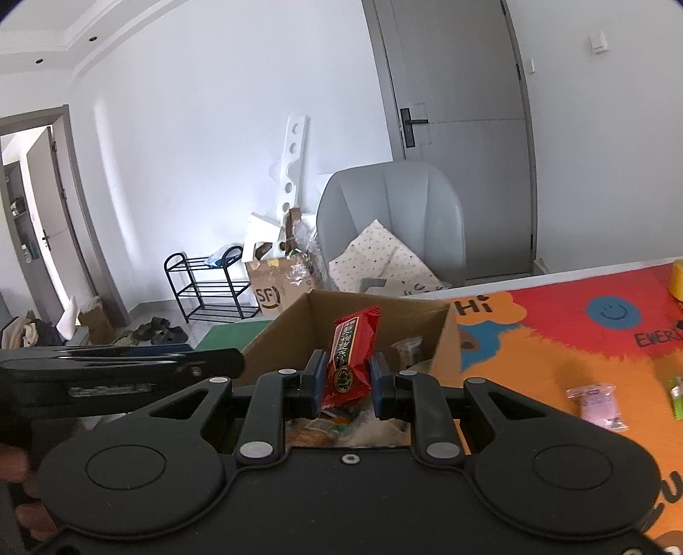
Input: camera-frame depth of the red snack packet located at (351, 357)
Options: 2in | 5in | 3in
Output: 5in
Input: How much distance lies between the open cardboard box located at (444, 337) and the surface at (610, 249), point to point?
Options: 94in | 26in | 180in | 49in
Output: 49in
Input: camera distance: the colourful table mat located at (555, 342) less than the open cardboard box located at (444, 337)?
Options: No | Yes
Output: No
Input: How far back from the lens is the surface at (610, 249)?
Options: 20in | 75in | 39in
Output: 39in
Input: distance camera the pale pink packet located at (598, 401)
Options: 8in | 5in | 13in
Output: 8in
